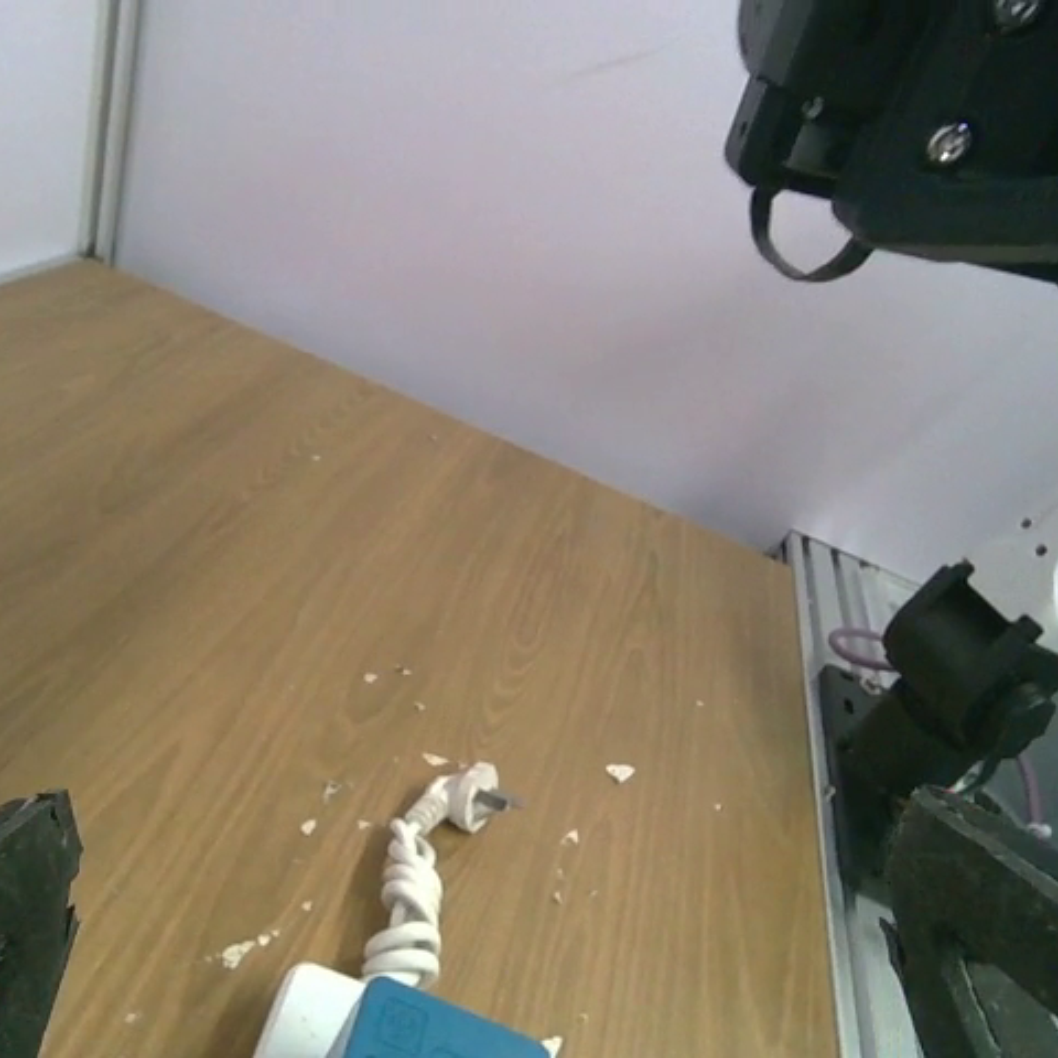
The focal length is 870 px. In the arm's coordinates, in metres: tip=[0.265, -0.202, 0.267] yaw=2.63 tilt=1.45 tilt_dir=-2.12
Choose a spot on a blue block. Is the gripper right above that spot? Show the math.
Blue block: at (397, 1023)
Going straight down, the gripper lands: below the image
Error right in the image ≈ 0.030 m
Error up in the image ≈ 0.069 m
Image right, in the arm's axes = (cos(yaw), sin(yaw)) = (cos(2.63), sin(2.63)) = (-0.872, 0.490)
Image up, in the arm's axes = (-sin(yaw), cos(yaw)) = (-0.490, -0.872)
Move = error right × image right + error up × image up = 0.030 × (-0.872, 0.490) + 0.069 × (-0.490, -0.872) = (-0.060, -0.045) m
New position = tip + move = (0.265, -0.202) + (-0.060, -0.045) = (0.205, -0.247) m
Length of the move = √((-0.060)² + (-0.045)²) = 0.075 m
Lined up (within 0.02 m)? 0.075 ≥ 0.02, so no
